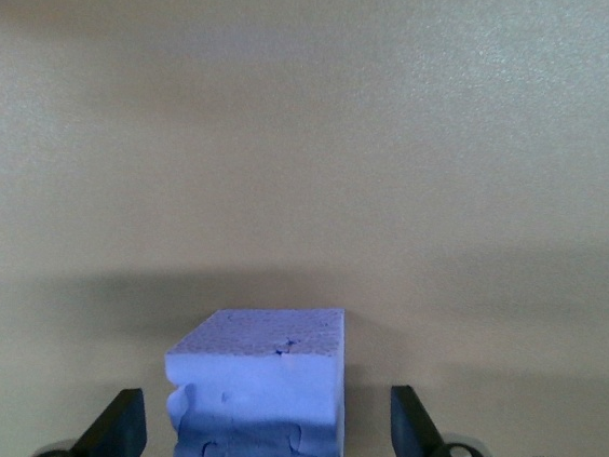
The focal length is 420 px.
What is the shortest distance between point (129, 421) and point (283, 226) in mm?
97

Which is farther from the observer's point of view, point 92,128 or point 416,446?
point 92,128

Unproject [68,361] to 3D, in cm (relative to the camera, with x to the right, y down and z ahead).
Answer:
(-12.1, 6.8, 20.8)

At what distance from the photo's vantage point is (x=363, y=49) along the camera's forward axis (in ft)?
0.57

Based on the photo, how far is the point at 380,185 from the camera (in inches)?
7.09

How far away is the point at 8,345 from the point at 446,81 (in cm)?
24.7

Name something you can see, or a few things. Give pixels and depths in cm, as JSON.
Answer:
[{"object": "purple block", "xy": [257, 397], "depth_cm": 12.6}]

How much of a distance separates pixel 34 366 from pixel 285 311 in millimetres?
139

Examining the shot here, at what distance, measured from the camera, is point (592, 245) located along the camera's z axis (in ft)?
0.56

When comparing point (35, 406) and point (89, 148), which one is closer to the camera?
point (89, 148)

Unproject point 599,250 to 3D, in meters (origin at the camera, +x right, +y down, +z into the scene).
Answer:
(0.121, 0.009, 0.172)

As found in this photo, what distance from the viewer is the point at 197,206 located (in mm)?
190

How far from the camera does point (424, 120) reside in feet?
0.57

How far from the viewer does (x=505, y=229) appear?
6.92 inches

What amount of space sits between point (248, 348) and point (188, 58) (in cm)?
12.8

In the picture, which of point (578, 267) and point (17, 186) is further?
point (17, 186)

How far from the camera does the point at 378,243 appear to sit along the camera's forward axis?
18.3cm

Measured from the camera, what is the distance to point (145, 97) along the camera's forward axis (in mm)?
187
